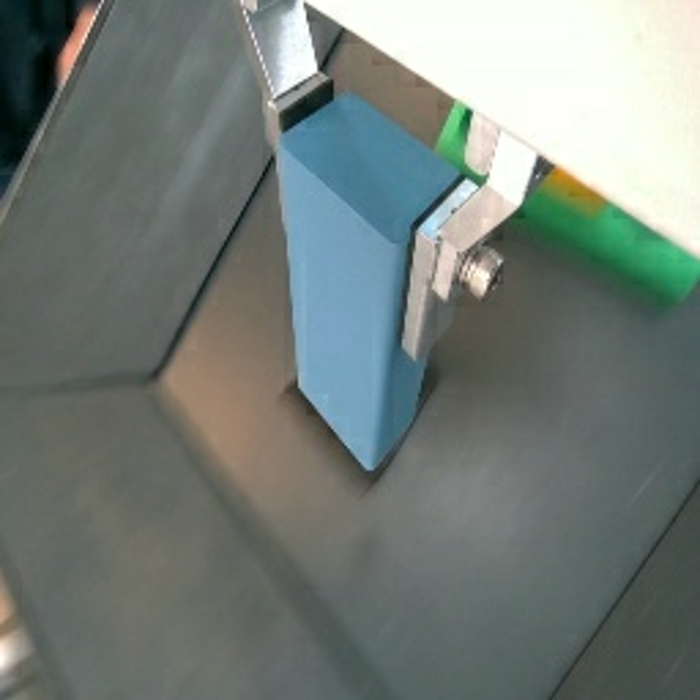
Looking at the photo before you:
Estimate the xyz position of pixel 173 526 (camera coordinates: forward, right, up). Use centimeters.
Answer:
(46.4, -18.4, -14.5)

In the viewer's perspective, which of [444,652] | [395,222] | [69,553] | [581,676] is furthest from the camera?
[69,553]

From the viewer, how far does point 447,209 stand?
0.372 ft

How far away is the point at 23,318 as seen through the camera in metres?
0.503

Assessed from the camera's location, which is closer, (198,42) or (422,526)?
(422,526)

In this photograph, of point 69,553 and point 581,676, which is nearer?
point 581,676

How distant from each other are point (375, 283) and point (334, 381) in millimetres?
54

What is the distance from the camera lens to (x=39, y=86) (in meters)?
0.779

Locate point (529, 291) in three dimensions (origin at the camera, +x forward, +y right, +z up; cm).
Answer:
(41.1, 18.1, 4.2)

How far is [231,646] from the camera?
0.413m

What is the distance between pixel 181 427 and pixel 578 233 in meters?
0.464

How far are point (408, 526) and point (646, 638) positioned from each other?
0.653 ft

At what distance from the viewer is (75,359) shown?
0.527 meters

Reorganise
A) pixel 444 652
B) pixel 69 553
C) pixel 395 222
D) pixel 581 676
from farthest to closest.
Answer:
pixel 69 553
pixel 444 652
pixel 581 676
pixel 395 222

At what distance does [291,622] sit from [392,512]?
133 mm

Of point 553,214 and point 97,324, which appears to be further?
point 97,324

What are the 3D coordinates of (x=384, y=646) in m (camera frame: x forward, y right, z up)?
(0.424, 0.042, -0.223)

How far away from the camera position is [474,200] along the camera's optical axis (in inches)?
4.06

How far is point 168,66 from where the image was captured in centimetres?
47.6

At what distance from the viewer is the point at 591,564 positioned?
14.51 inches

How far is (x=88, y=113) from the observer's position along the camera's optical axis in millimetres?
468

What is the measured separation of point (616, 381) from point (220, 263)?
0.445 metres

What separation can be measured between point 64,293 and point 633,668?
2.069ft
